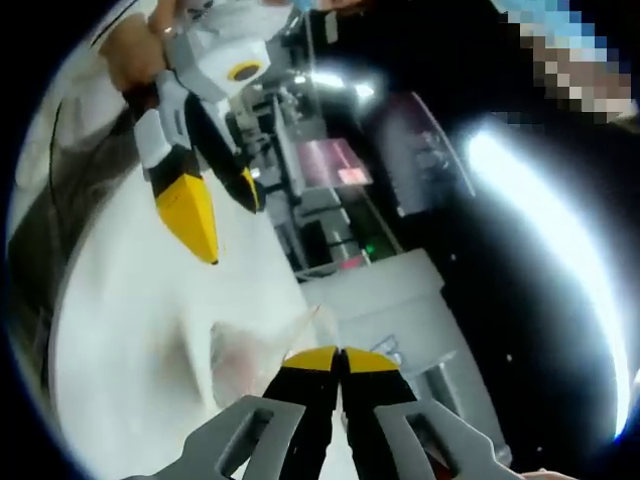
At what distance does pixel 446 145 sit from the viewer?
74.2cm

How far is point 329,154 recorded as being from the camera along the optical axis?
80.7 cm

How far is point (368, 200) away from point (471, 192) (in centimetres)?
408.7

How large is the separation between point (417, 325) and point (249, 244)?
10.207 ft

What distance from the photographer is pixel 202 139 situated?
168mm

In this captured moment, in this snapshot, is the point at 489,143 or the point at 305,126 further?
the point at 305,126

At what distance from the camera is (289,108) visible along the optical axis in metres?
4.04

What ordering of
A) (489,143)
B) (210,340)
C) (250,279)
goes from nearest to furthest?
(210,340) < (250,279) < (489,143)

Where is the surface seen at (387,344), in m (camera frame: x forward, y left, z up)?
(2.700, -0.953, -1.492)

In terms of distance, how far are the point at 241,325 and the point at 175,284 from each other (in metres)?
0.14

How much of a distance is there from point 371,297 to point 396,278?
521mm

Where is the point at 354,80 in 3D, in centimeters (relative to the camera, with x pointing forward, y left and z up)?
(327.5, -59.9, 311.8)

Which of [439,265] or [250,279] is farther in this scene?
[439,265]

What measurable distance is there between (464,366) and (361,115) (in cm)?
341.5

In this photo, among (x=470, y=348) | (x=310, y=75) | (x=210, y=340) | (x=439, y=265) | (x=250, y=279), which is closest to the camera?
(x=210, y=340)

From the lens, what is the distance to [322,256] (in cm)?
336.8

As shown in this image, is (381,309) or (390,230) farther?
(390,230)

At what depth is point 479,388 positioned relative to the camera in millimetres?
1927

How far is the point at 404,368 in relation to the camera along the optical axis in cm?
243.7

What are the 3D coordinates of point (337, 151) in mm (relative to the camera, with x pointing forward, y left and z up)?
(825, -66, 362)

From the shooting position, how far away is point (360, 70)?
10.054ft

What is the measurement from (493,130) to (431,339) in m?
2.86

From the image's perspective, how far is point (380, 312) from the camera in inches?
116.66
